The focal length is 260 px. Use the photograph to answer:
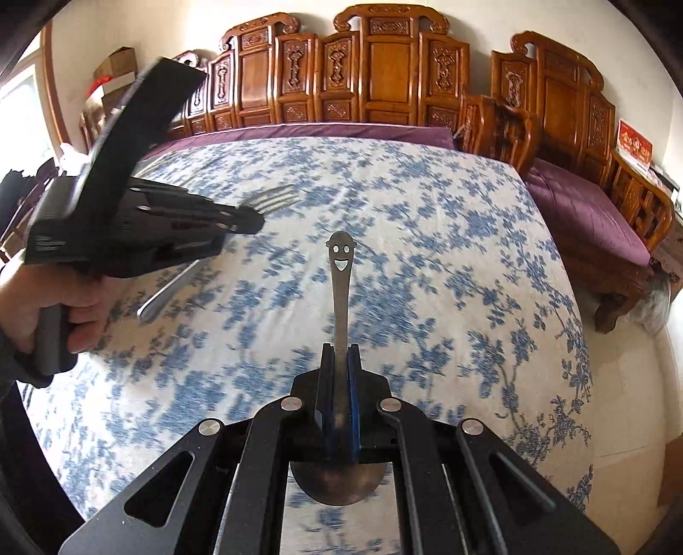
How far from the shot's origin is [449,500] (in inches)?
1.59

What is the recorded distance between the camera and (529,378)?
0.565 feet

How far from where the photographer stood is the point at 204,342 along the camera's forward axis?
8.50 inches

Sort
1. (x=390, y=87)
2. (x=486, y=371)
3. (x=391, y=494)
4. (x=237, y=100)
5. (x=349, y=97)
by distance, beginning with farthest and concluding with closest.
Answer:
(x=237, y=100), (x=349, y=97), (x=390, y=87), (x=486, y=371), (x=391, y=494)

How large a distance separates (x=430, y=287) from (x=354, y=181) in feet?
0.751

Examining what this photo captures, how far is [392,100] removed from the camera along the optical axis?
925mm

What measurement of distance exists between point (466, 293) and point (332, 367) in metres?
0.185

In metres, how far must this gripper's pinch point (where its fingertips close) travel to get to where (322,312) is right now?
0.106

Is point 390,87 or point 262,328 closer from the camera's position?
point 262,328

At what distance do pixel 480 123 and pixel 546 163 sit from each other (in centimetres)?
58.7

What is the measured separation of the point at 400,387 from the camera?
18.4cm

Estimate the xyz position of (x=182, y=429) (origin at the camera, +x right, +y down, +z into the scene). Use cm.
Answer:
(-12.7, 11.4, 16.2)

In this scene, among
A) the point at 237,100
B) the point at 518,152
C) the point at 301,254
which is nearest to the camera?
the point at 301,254

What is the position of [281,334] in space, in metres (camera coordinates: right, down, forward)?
(-0.050, 0.040, 0.219)

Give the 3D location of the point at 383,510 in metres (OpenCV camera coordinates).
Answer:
(0.028, 0.145, 0.125)

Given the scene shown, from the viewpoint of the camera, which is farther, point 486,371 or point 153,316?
point 153,316

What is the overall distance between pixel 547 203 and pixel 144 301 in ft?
2.857

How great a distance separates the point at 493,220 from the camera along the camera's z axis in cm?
31.5

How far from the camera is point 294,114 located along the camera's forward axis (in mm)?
1090

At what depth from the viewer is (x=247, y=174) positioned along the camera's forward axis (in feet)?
1.450

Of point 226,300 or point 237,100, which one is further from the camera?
point 237,100

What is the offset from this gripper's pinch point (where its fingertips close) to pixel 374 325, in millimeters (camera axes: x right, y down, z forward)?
(28, -5, 91)

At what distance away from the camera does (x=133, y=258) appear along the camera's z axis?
9.2 centimetres

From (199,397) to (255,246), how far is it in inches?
7.23

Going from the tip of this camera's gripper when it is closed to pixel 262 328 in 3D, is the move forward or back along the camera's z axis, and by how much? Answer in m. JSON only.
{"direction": "forward", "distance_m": 0.095}

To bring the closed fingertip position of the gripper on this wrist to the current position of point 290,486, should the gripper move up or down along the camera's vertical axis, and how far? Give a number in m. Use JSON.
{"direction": "down", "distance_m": 0.097}

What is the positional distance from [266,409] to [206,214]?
0.130m
